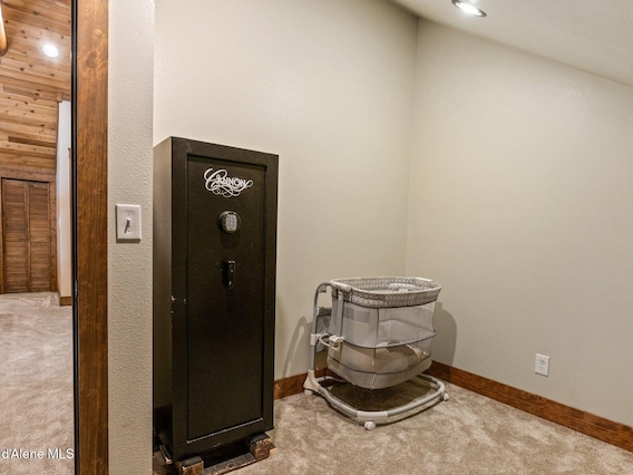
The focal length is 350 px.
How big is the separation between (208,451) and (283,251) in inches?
44.7

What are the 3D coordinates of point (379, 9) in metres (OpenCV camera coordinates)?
(0.47, -1.70, 2.61)

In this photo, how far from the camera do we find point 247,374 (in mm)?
1649

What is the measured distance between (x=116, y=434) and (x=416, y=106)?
2.85m

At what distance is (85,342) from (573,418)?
8.23 ft

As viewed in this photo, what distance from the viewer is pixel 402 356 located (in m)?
2.06

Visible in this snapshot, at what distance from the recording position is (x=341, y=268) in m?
2.57

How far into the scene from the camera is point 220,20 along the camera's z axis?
1.92 metres

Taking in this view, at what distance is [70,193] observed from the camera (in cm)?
118

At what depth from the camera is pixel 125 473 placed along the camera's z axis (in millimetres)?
1235

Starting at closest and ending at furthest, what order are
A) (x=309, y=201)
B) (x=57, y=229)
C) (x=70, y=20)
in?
1. (x=70, y=20)
2. (x=57, y=229)
3. (x=309, y=201)

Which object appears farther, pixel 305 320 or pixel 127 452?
pixel 305 320

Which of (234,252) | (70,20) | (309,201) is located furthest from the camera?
(309,201)

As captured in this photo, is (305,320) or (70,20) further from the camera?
(305,320)

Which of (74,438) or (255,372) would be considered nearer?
(74,438)

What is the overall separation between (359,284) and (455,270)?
80cm

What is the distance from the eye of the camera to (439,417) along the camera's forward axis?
211 cm

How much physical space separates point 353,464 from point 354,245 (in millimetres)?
1414

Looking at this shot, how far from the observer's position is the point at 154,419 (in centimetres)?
167

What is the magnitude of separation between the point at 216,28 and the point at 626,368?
9.36ft

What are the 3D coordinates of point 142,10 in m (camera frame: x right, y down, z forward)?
(-0.58, -0.76, 1.17)

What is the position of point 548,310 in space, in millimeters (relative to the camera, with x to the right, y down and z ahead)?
(1417, 446, 2137)

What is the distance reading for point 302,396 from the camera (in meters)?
2.33
